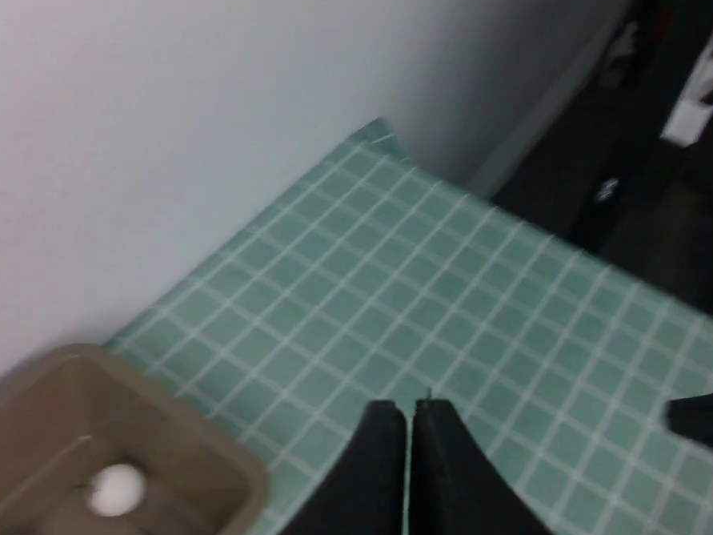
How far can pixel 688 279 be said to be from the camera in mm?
1894

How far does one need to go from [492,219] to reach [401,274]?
0.179 meters

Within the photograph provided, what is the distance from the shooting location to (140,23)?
1.794 feet

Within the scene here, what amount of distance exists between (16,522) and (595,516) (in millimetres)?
509

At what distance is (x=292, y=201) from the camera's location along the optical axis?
3.063 feet

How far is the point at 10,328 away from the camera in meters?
0.620

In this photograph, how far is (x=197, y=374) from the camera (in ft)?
2.393

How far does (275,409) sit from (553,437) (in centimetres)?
28.4

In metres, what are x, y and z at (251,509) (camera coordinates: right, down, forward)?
(-0.079, 0.184, 0.553)

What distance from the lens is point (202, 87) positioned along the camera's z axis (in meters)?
0.655

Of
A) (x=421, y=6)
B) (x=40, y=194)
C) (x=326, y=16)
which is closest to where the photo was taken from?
(x=40, y=194)

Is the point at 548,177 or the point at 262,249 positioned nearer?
the point at 262,249

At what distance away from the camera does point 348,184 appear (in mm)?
975

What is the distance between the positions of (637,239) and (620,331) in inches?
47.77

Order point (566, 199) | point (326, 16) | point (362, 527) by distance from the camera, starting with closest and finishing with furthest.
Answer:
point (362, 527), point (326, 16), point (566, 199)

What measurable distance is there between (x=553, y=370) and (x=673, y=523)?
0.637ft

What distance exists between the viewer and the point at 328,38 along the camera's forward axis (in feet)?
2.582

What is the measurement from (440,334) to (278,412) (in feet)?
0.685

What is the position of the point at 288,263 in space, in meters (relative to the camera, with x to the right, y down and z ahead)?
(-0.080, -0.004, 0.857)

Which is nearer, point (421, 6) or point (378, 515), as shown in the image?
point (378, 515)

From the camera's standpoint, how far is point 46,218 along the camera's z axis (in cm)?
58.8

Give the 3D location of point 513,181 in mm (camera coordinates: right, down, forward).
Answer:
(468, -257, 2134)

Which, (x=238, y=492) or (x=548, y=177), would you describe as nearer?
(x=238, y=492)
